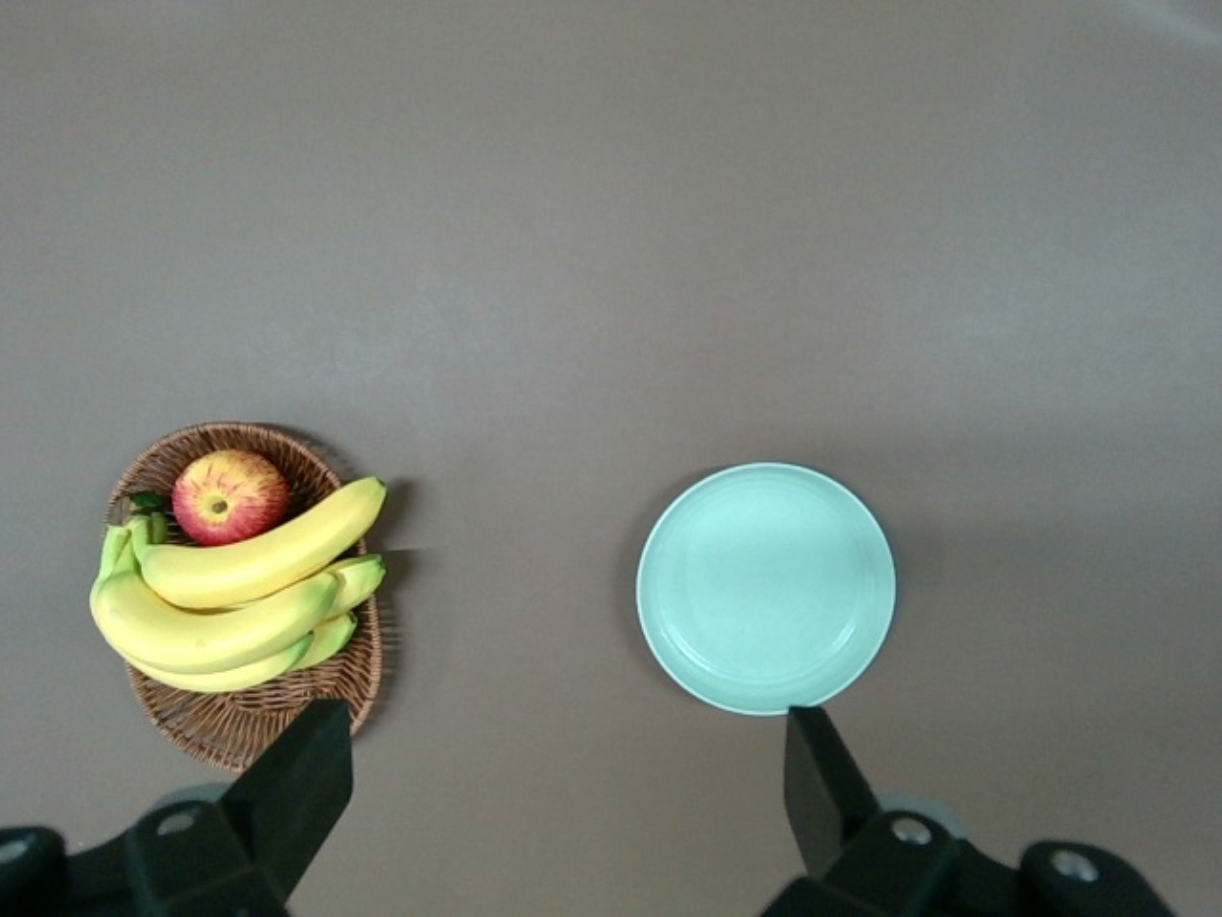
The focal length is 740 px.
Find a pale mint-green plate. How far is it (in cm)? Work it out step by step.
Position in the image: (766, 574)
Opposite edges: (638, 589), (894, 589)
Span in pixels = 894 - 638 = 256 px
True span ≈ 19.9 cm
Distance from the camera = focal length · true span / span in pixels = 740 · 19.9 / 256 = 57.5 cm
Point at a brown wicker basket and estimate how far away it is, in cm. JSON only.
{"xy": [222, 730], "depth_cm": 59.3}
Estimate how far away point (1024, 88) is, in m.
0.56
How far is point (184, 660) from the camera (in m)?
0.49
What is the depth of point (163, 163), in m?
0.57
